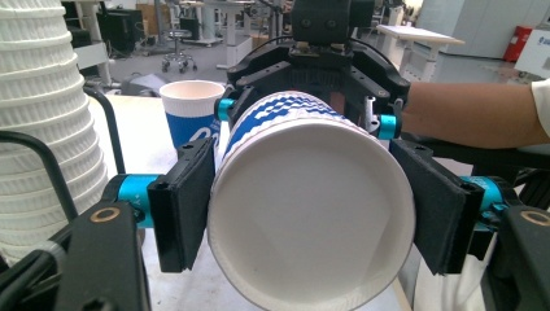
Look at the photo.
Input: Estimate depth: pixel column 494, row 207. Reply in plain English.
Output: Its depth is about 3.0 inches.
Input: Estimate depth: the cup at column 311, row 207. Reply in plain English.
Output: Its depth is about 3.2 inches.
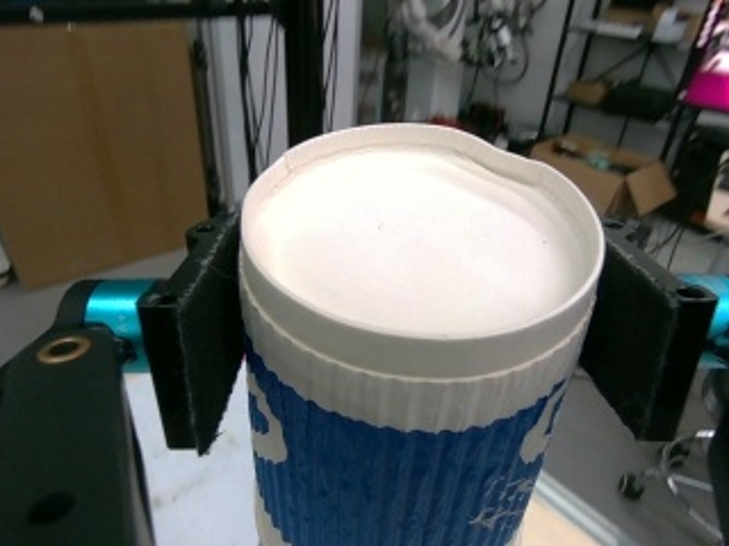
Input: Estimate depth: the top cup at column 418, row 342. Reply in plain English.
Output: Its depth is about 2.6 inches.
Input: Estimate depth: pixel column 632, row 32. Reply in plain English.
Output: Its depth is about 97.4 inches.
